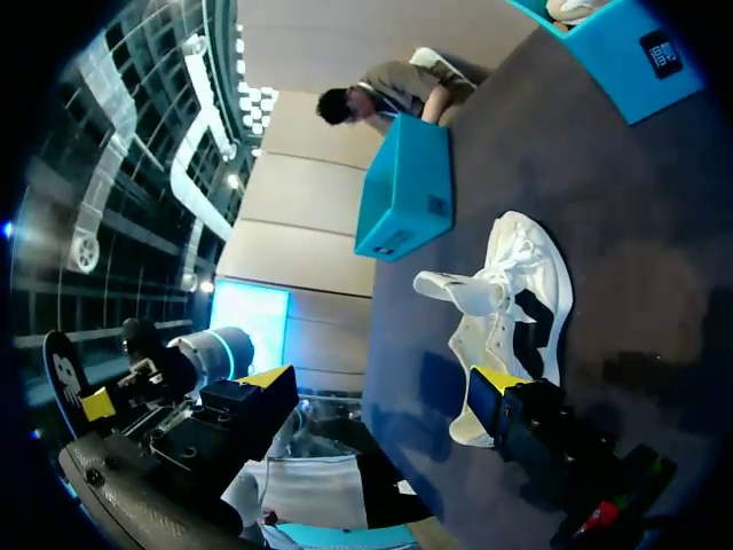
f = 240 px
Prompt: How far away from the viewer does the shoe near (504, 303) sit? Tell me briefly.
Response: 0.22m.

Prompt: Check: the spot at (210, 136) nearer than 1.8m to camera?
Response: no

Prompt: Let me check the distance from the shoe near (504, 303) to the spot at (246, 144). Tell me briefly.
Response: Close to 6.93m.

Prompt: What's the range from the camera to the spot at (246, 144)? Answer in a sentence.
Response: The spot at (246, 144) sits about 4.85m away.

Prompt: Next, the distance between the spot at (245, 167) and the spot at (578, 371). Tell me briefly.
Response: ~6.77m

